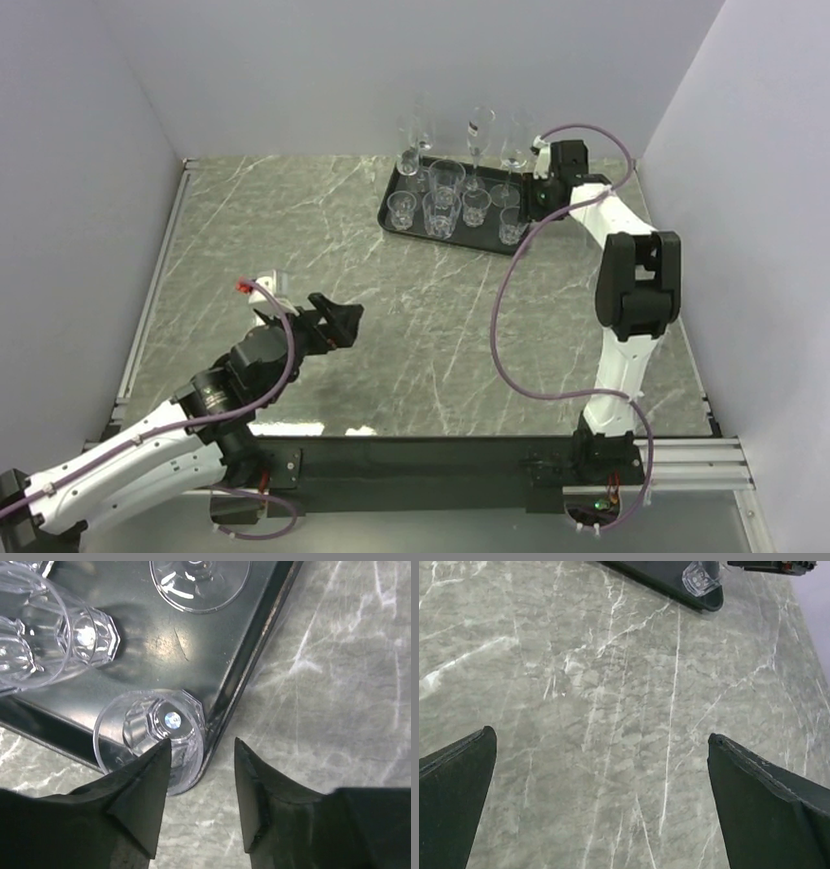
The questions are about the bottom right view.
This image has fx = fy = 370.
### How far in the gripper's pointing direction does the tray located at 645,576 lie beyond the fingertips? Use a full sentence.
Measured along the approach axis, the fingertips are short of the tray located at 645,576 by 0.349 m.

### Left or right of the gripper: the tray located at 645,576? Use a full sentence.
The tray located at 645,576 is positioned to the gripper's right.

